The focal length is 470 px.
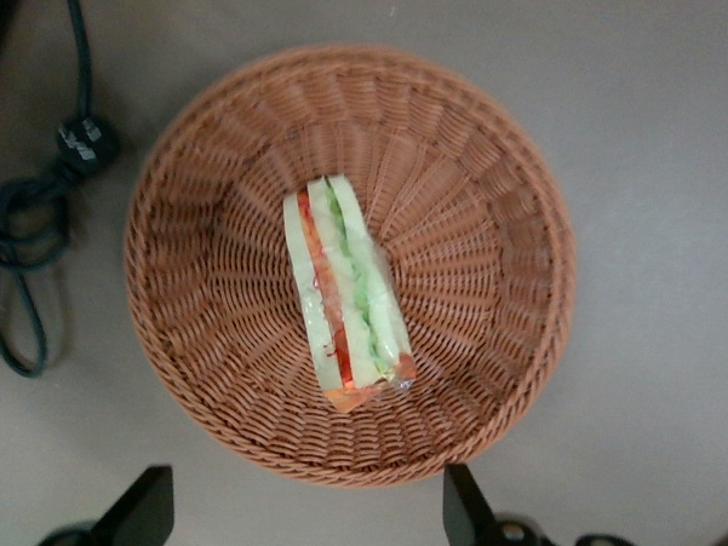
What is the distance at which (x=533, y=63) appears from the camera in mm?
315

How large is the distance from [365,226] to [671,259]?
22.2cm

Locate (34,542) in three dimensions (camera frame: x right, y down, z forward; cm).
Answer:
(-29.8, 24.4, 42.4)

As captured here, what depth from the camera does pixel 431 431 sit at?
0.332 metres

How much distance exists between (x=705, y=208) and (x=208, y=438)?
0.416 metres

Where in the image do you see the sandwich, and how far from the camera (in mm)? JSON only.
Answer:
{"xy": [344, 292], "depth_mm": 271}

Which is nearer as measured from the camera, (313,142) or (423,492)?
(313,142)

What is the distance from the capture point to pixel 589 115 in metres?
0.317

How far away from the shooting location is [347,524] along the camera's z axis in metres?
0.393

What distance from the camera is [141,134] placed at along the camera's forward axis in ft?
1.137

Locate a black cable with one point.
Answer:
[34,218]

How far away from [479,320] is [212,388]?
201mm

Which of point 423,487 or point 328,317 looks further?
point 423,487

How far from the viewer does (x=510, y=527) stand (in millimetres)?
102

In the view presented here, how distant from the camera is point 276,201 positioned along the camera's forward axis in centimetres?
34.1

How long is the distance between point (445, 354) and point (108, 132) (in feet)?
0.928

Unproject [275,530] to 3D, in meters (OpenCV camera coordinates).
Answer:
(-0.077, 0.224, 0.401)

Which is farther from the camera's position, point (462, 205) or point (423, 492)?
point (423, 492)

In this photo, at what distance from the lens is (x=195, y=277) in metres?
0.348

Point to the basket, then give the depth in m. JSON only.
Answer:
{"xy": [493, 170], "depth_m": 0.303}
